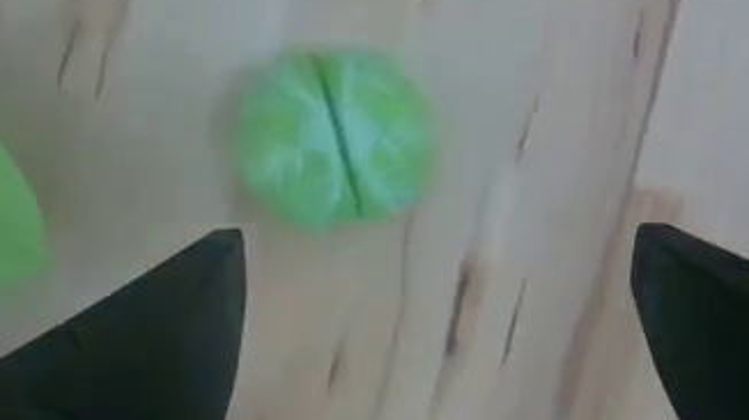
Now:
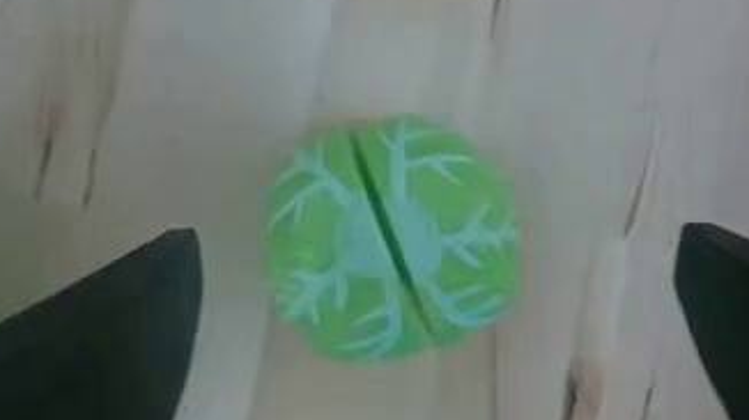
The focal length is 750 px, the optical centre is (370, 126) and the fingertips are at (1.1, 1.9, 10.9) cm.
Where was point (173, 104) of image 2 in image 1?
[172, 26]
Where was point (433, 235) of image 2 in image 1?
[369, 131]
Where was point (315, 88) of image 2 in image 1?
[284, 24]
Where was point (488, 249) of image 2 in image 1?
[408, 149]
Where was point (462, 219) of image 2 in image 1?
[391, 122]
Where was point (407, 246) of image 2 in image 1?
[350, 138]
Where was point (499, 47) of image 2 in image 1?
[430, 5]
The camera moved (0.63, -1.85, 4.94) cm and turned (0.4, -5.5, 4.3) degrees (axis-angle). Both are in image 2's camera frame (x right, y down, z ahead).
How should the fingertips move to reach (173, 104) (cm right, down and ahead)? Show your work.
Same point in image 1: (172, 26)
Lens distortion: small
Corrected for the turn = (172, 26) rotated by (-0.4, 5.5, -4.3) degrees = (241, 45)
Disparity in x = 241 - 173 = 68 px
Pixels from centre = 241 - 370 = -129 px
Depth = (focal length · move right - pixels from centre · move ahead) / disparity = (750 · 0.63 - (-129) · 4.94) / 68 = (472.5 - (-637.26)) / 68 = 1109.76 / 68 = 16.3 cm
Right of the camera = (x - centre x) · depth / focal length = (173 - 370) · 16.3 / 750 = -4.3 cm
Down from the camera = (y - centre y) · depth / focal length = (104 - 126) · 16.3 / 750 = -0.5 cm
From the fingertips = (right, down, depth) - fingertips = (-4.3, -0.5, 16.3) - (1.1, 1.9, 10.9) = (-5.4, -2.4, 5.4) cm
Between the fingers? no
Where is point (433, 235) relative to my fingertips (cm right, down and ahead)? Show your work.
Same point in image 1: (369, 131)
Lens distortion: small
Corrected for the turn = (369, 131) rotated by (-0.4, 5.5, -4.3) degrees = (442, 134)
Disparity in y = 134 - 235 = -101 px
Pixels from centre = 134 - 126 = 8 px
Depth = (focal length · move down - pixels from centre · move ahead) / disparity = (750 · (-1.85) - 8 · 4.94) / (-101) = (-1387.5 - 39.52) / (-101) = -1427.02 / (-101) = 14.1 cm
Right of the camera = (x - centre x) · depth / focal length = (433 - 370) · 14.1 / 750 = 1.2 cm
Down from the camera = (y - centre y) · depth / focal length = (235 - 126) · 14.1 / 750 = 2.0 cm
From the fingertips = (right, down, depth) - fingertips = (1.2, 2.0, 14.1) - (1.1, 1.9, 10.9) = (0.1, 0.1, 3.2) cm
Between the fingers? no
